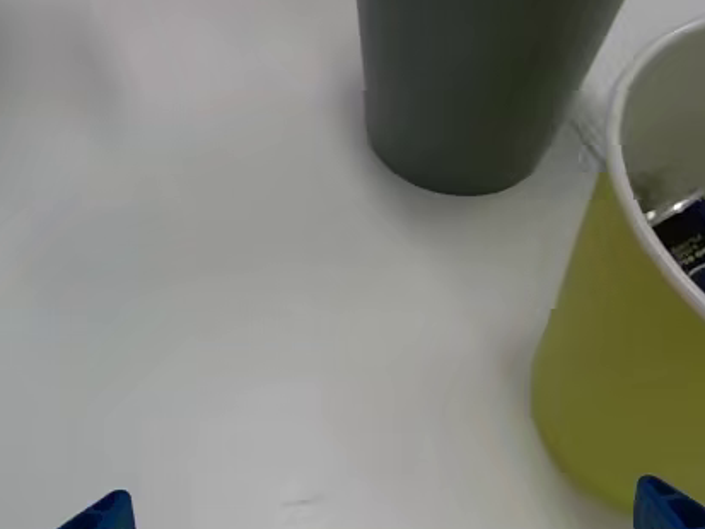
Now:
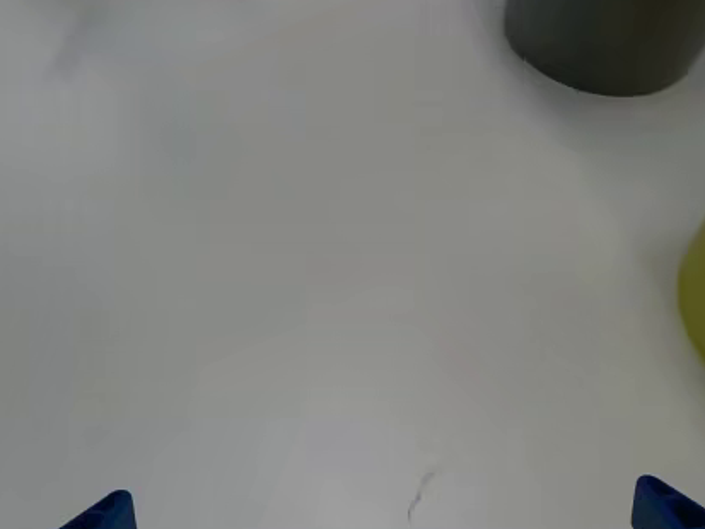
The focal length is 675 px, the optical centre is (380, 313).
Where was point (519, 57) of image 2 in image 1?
[379, 161]
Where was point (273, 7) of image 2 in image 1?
[142, 128]
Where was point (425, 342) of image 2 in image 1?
[293, 468]
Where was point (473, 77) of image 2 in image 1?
[336, 187]
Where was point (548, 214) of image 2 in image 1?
[407, 324]
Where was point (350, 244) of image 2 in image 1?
[221, 376]
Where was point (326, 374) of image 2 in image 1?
[201, 511]
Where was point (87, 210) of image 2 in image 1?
out of view
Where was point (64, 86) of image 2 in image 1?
out of view
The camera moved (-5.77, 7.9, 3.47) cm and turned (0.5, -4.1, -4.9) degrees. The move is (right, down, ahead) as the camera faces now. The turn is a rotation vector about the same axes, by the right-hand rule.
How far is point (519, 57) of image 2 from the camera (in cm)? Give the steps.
Same point in image 1: (379, 161)
Lens distortion: small
With the camera's turn undone = (379, 161) rotated by (-0.5, 4.1, 4.9) degrees = (440, 169)
Parallax in y = 169 - 57 = 112 px
Pixels from centre = 169 - 313 = -144 px
Depth = (focal length * move down - pixels from centre * move ahead) / parallax = (675 * 7.9 - (-144) * 3.47) / 112 = (5332.5 - (-499.68)) / 112 = 5832.18 / 112 = 52.1 cm
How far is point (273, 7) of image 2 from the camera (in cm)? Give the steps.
Same point in image 1: (142, 128)
Lens distortion: small
With the camera's turn undone = (142, 128) rotated by (-0.5, 4.1, 4.9) degrees = (211, 121)
Parallax in y = 121 - 7 = 114 px
Pixels from centre = 121 - 313 = -192 px
Depth = (focal length * move down - pixels from centre * move ahead) / parallax = (675 * 7.9 - (-192) * 3.47) / 114 = (5332.5 - (-666.24)) / 114 = 5998.74 / 114 = 52.6 cm
